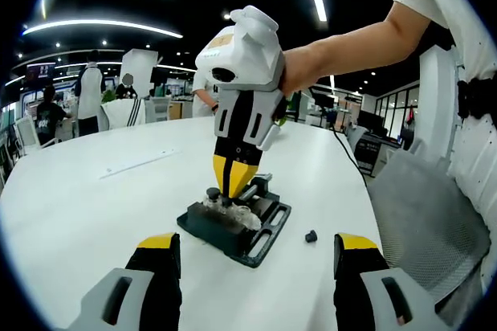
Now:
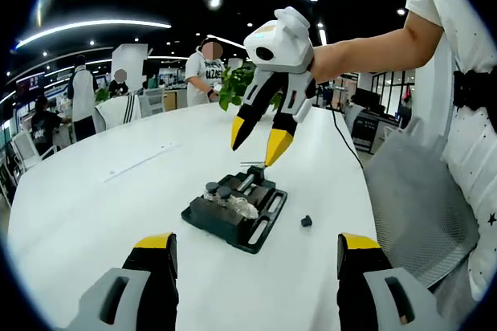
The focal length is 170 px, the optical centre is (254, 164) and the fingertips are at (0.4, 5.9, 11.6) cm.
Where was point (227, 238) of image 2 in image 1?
[225, 249]
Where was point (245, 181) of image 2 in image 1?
[247, 191]
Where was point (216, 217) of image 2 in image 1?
[215, 225]
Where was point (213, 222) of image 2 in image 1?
[211, 230]
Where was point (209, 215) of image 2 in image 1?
[208, 223]
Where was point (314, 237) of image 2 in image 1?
[318, 252]
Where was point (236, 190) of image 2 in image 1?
[238, 199]
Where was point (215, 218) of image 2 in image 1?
[214, 226]
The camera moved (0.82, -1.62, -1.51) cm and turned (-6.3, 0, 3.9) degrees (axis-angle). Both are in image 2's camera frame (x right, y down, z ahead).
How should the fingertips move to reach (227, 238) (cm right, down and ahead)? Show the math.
Same point in image 1: (225, 249)
Lens distortion: too large to triangulate
Depth ≈ 21.9 cm
Right of the camera ≈ -3.8 cm
Down from the camera ≈ 10.3 cm
Offset = (right, down, depth) - fingertips = (-3.8, 10.3, 21.9) - (0.4, 5.9, 11.6) = (-4.2, 4.4, 10.3) cm
If I closed now, would that point be between the fingertips? no
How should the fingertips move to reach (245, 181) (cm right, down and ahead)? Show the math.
Same point in image 1: (247, 191)
Lens distortion: too large to triangulate
Depth ≈ 30.6 cm
Right of the camera = (x - centre x) · depth / focal length = (245 - 254) · 30.6 / 170 = -1.6 cm
Down from the camera = (y - centre y) · depth / focal length = (181 - 164) · 30.6 / 170 = 3.1 cm
Offset = (right, down, depth) - fingertips = (-1.6, 3.1, 30.6) - (0.4, 5.9, 11.6) = (-2.0, -2.8, 19.0) cm
If I closed now, would that point be between the fingertips? no
